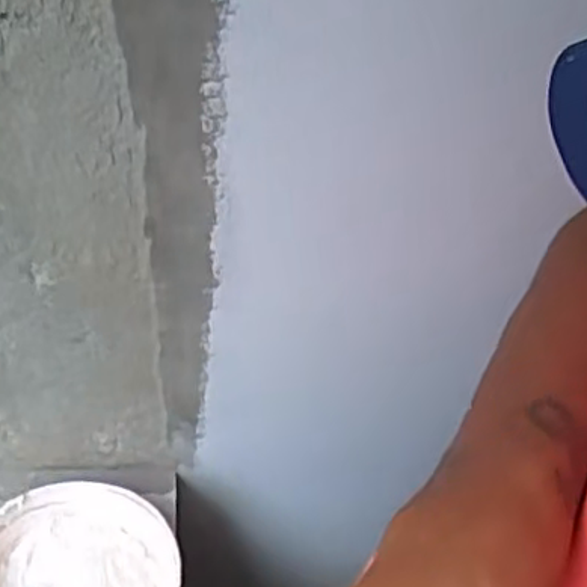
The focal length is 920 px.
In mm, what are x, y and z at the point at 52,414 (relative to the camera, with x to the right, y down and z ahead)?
(-213, 107, 809)

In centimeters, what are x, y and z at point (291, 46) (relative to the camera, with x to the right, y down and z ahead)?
(-0.1, -13.4, 50.8)

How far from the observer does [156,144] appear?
55.1 centimetres

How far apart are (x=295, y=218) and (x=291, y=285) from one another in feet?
0.215

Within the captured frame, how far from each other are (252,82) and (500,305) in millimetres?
265

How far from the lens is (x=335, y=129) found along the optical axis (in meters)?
0.564

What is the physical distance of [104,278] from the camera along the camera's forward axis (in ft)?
2.158

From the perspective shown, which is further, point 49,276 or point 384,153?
point 49,276

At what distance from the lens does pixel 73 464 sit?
89.3cm

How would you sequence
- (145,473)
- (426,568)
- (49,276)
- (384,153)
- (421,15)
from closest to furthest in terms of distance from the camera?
(426,568) → (421,15) → (384,153) → (49,276) → (145,473)

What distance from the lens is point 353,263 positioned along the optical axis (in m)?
0.643

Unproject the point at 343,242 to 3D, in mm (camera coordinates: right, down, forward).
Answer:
(34, -35, 630)

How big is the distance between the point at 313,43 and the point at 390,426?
351mm

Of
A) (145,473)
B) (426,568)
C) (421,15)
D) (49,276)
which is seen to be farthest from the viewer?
(145,473)

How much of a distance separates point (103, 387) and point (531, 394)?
1.680 feet

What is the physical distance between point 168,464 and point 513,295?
1.291 feet

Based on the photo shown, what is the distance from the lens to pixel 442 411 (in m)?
0.735

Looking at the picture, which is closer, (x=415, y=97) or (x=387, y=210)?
(x=415, y=97)

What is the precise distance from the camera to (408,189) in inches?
23.93

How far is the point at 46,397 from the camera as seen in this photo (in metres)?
0.785

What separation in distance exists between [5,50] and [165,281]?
215mm

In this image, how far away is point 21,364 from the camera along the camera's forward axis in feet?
2.438

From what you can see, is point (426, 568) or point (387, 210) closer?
point (426, 568)
